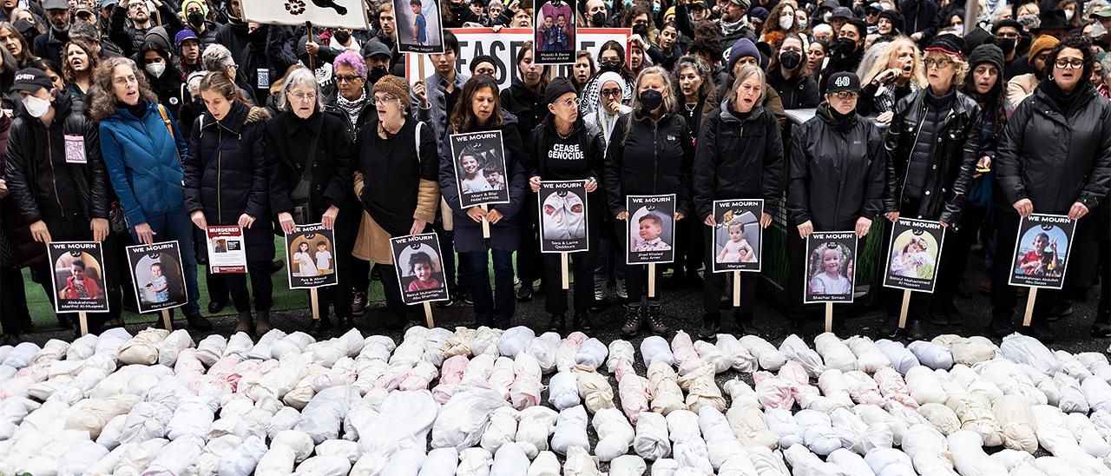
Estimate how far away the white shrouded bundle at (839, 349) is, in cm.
509.6
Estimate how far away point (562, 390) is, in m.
4.691
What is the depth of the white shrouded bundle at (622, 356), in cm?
523.8
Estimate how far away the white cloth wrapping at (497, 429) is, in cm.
425.0
